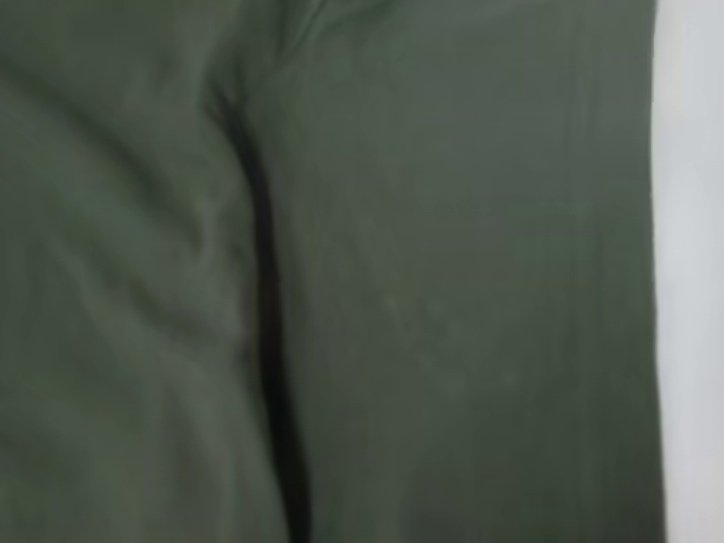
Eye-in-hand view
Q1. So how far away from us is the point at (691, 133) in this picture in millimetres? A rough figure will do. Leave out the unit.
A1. 224

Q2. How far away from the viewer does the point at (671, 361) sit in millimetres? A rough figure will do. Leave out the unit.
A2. 210

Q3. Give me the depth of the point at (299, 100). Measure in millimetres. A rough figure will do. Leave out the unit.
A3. 263

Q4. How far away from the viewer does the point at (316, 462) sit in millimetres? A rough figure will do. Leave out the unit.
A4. 229

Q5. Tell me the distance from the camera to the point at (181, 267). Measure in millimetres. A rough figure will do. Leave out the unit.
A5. 254

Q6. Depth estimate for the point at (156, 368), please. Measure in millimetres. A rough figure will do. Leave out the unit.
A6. 248

